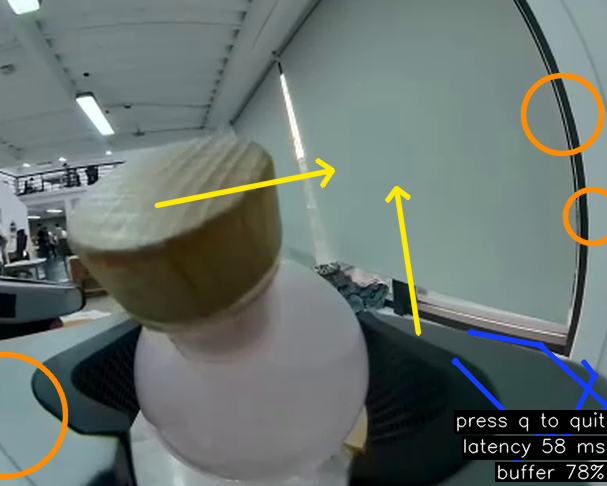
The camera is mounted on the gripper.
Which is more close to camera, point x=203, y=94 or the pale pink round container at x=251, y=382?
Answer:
The pale pink round container at x=251, y=382.
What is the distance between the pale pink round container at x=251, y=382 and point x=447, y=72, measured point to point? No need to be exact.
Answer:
4 feet.
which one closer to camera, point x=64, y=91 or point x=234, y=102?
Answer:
Point x=64, y=91.
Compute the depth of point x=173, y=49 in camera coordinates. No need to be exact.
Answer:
5 feet.
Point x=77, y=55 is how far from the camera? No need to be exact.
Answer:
4 feet.
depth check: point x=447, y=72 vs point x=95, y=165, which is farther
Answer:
Point x=95, y=165.
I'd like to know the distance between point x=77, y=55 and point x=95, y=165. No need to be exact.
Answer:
9 feet.
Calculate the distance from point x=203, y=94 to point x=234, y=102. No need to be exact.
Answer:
2 feet.
